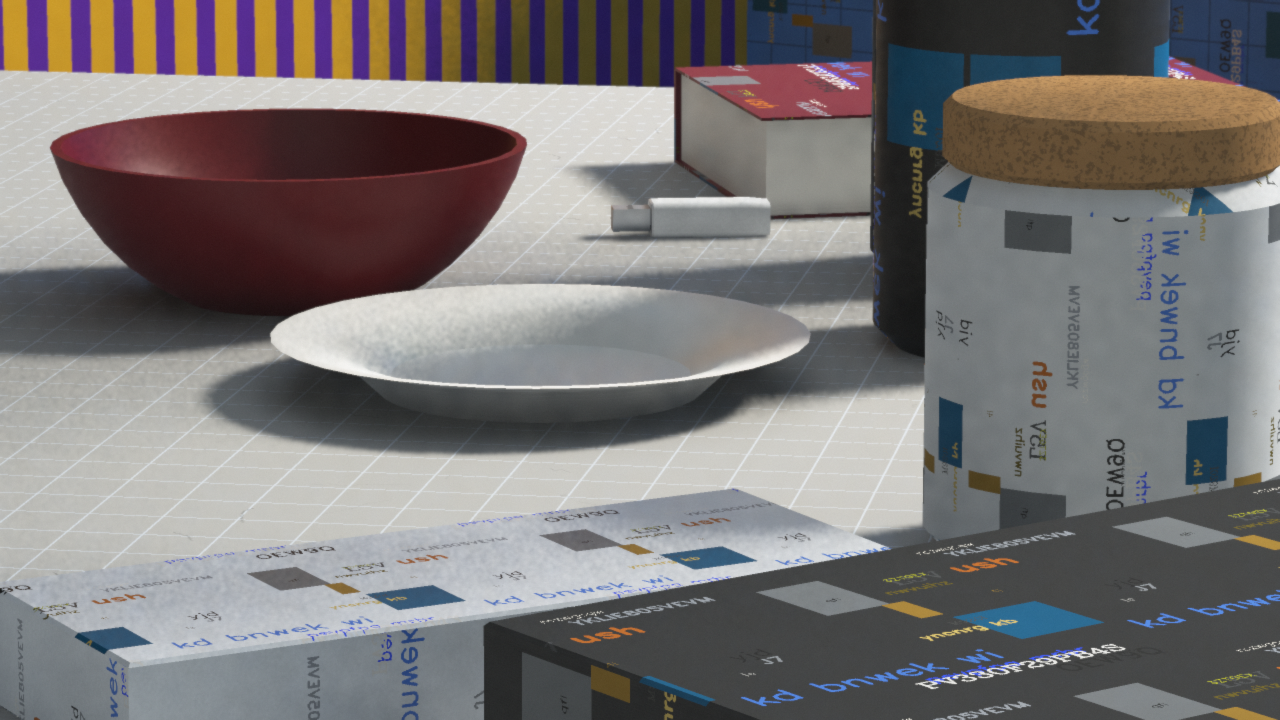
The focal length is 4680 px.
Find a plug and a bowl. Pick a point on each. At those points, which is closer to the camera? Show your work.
Plug: pixel (695, 217), depth ~ 146.0 cm
Bowl: pixel (288, 221), depth ~ 129.7 cm
Depths: 129.7 < 146.0
Answer: bowl
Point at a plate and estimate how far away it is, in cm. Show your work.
Pixel: (540, 348)
Edge pixels: (285, 353), (794, 353)
Span in the image = 794 - 285 = 509 px
Actual span ~ 13.1 cm
Distance = focal length * actual span / span in the image = 4680 * 13.1 / 509 = 120.4 cm
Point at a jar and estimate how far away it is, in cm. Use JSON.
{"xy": [1099, 298], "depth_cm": 101.1}
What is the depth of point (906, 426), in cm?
119.3
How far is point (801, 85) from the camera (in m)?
1.562
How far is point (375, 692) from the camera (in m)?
0.899
